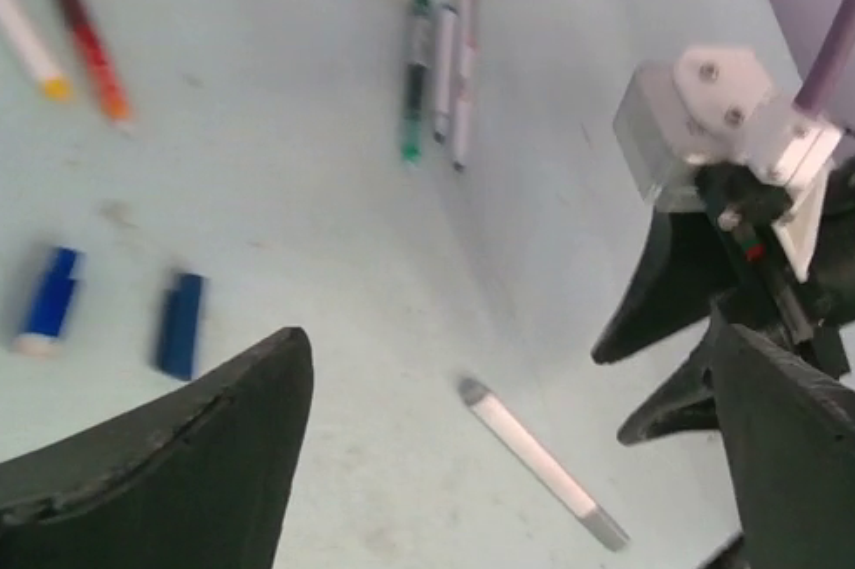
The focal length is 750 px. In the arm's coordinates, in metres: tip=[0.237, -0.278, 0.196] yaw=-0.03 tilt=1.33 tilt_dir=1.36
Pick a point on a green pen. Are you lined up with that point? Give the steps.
Green pen: at (418, 61)
Spot straight below the gripper: (213, 449)
Offset right in the picture ≈ 0.072 m
Offset up in the picture ≈ 0.208 m
Picture right, in the arm's axes = (cos(yaw), sin(yaw)) = (cos(-0.03), sin(-0.03)) = (1.000, -0.030)
Picture up, in the arm's axes = (-sin(yaw), cos(yaw)) = (0.030, 1.000)
Move = offset right · picture right + offset up · picture up = 0.072 · (1.000, -0.030) + 0.208 · (0.030, 1.000) = (0.078, 0.206) m
New position = tip + move = (0.237, -0.278) + (0.078, 0.206) = (0.315, -0.072) m
Length of the move = √(0.078² + 0.206²) = 0.220 m
Lined up (within 0.02 m)? 0.220 ≥ 0.02, so no
